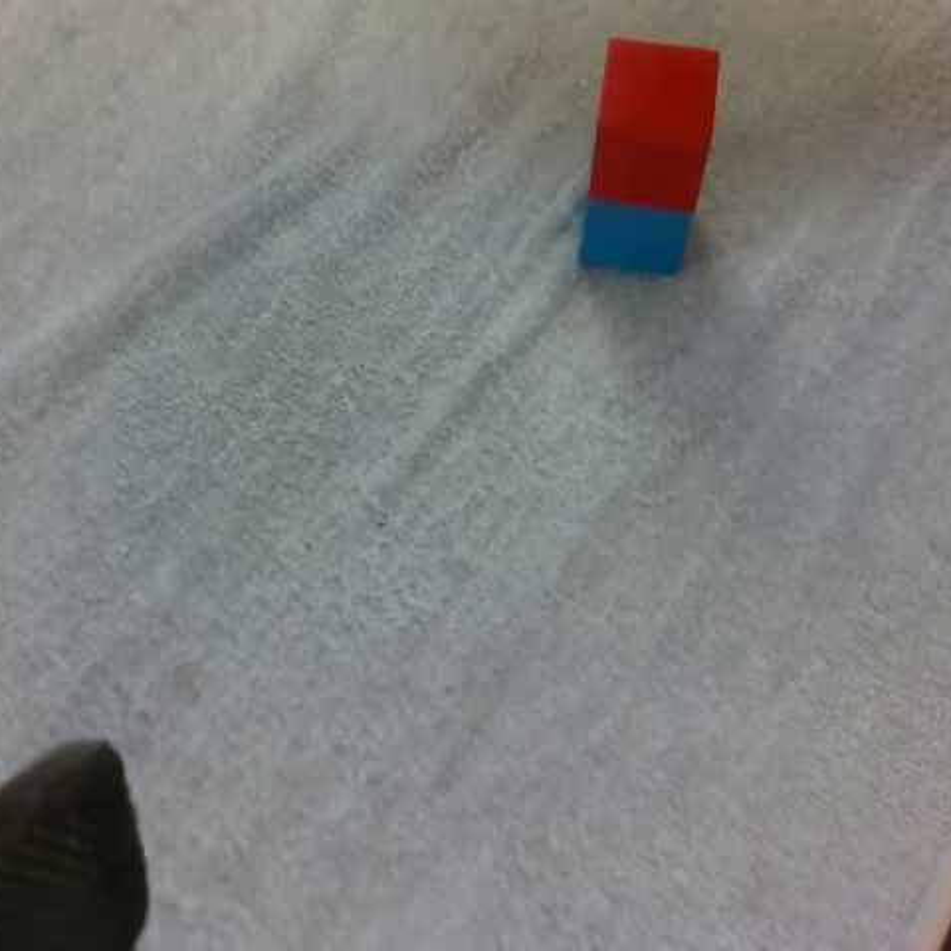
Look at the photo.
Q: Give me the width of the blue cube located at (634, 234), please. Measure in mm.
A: 38 millimetres
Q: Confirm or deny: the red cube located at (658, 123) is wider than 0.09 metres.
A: no
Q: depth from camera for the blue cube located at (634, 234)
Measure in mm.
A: 447 millimetres
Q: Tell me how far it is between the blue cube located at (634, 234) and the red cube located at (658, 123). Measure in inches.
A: 1.9 inches
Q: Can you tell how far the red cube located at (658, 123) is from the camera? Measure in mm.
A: 407 millimetres
